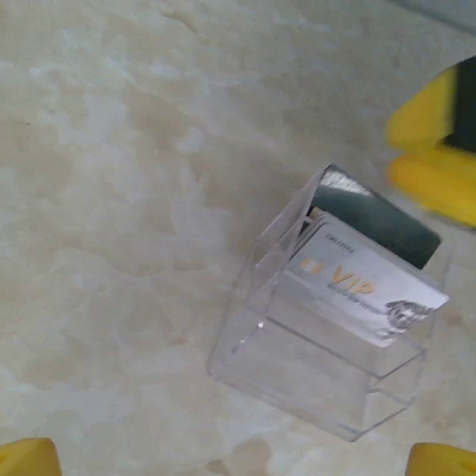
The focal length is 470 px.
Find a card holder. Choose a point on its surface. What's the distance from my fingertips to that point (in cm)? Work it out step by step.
Where the fingertips would meet: pixel (232, 465), depth ≈ 9.4 cm
Card holder: pixel (315, 362), depth ≈ 29.7 cm
Ahead = object depth − fingertip depth = 29.7 − 9.4 = 20.3 cm
Right of the fingertips ≈ 5.3 cm
Down from the fingertips ≈ 1.0 cm
Distance = √(ahead² + right² + down²) = √(20.3² + 5.3² + 1.0²) = 21.0 cm
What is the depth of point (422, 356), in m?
0.341
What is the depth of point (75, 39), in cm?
29.7
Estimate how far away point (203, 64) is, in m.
0.340
